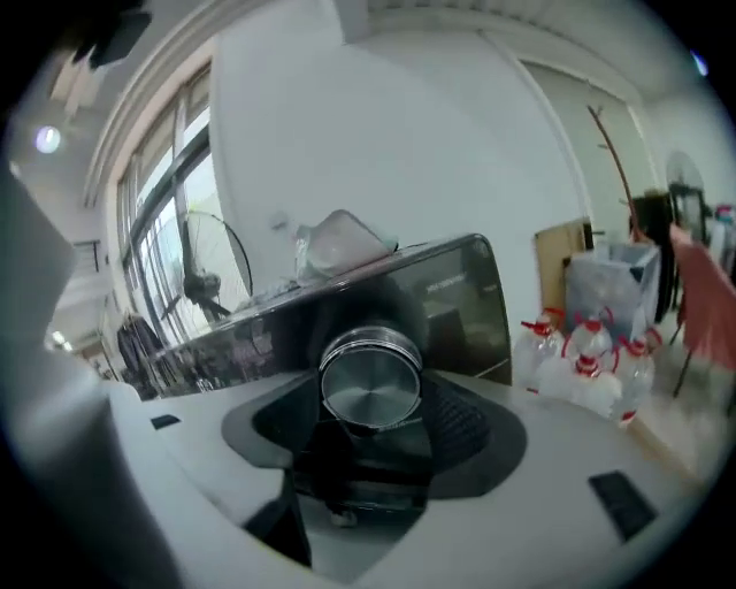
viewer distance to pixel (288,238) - 99 centimeters.
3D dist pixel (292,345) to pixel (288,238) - 105 centimeters.
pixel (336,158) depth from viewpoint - 87 centimeters.
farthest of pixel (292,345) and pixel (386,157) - Pixel (386,157).
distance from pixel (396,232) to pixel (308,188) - 59 centimeters.
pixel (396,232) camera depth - 95 centimeters.
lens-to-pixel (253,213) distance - 97 centimeters.
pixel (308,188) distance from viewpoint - 92 centimeters.
